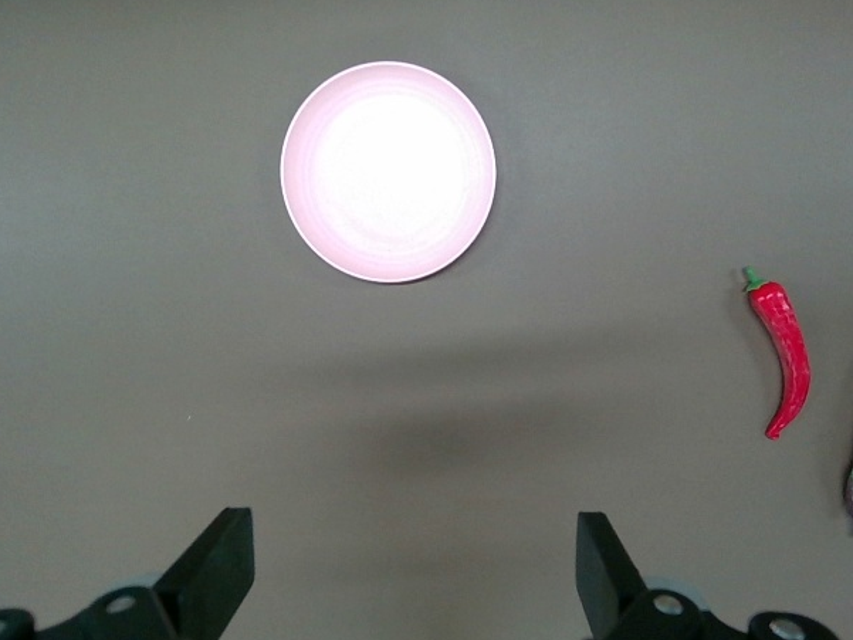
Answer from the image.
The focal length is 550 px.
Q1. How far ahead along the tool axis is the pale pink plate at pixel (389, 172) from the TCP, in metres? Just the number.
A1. 0.367

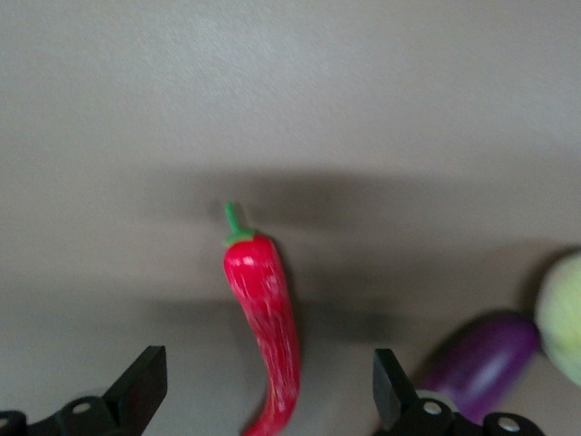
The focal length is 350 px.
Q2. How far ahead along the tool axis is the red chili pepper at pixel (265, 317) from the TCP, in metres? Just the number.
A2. 0.032

